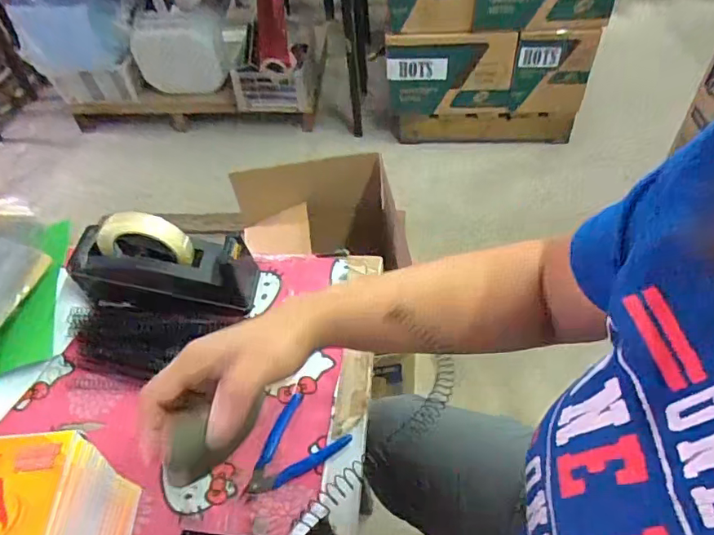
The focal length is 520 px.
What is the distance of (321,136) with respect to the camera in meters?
2.060

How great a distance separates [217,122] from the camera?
6.872 feet

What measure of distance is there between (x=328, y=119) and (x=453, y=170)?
1.801 ft

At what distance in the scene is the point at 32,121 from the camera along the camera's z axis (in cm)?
214.9

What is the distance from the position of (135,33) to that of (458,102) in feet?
3.644

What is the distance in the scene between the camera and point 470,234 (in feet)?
6.064

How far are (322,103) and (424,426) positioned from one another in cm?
162.1

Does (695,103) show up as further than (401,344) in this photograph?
Yes

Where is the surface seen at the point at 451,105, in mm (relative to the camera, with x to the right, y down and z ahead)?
(342, -572, 1900)

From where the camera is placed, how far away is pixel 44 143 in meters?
2.171

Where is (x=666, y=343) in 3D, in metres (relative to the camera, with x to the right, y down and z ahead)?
(0.150, 0.037, 0.242)

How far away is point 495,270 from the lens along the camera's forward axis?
1.378 ft

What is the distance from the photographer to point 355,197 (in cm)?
126.5

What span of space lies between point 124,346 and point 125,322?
3.0 centimetres

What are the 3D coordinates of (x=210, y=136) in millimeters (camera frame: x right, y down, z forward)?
(-570, -504, 2110)

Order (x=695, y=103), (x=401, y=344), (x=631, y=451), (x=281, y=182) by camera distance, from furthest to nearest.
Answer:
(x=695, y=103) > (x=281, y=182) > (x=401, y=344) > (x=631, y=451)

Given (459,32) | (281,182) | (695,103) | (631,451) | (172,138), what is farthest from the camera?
(172,138)

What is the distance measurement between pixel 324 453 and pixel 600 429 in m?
0.341

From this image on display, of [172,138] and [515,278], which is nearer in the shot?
[515,278]

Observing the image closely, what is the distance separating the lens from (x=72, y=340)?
63.5 cm

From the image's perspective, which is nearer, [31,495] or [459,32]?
[31,495]

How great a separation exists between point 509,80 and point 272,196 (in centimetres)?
104.5

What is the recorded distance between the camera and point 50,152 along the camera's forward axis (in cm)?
219.7
